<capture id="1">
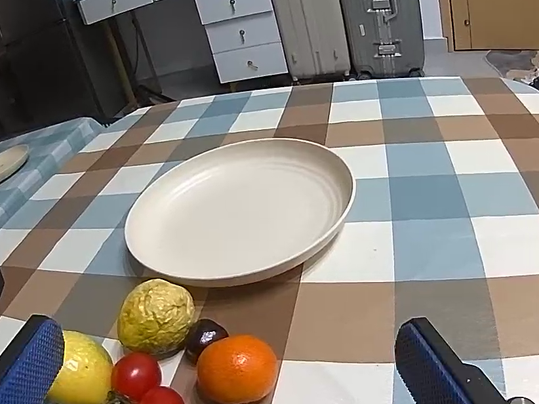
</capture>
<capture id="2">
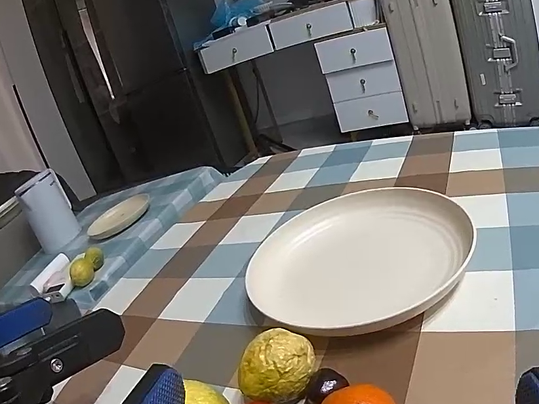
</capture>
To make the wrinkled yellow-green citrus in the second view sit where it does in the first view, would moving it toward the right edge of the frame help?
no

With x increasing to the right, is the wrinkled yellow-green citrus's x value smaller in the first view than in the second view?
yes

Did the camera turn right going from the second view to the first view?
yes

